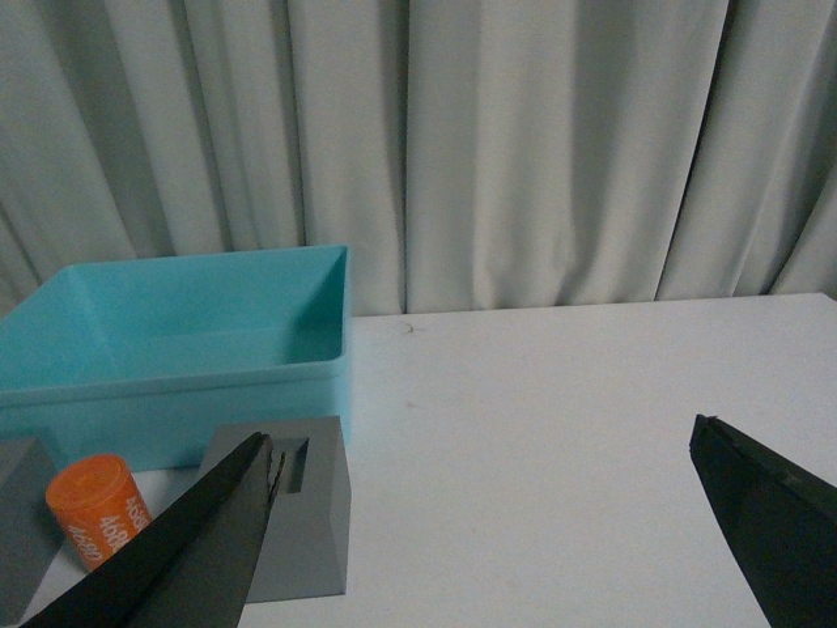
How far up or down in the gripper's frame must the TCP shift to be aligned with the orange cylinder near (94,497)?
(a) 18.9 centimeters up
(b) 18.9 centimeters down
(b)
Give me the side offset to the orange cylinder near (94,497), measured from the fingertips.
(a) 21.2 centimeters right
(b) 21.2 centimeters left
(b)
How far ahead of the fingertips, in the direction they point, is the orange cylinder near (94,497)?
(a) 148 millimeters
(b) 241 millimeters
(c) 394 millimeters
(a)
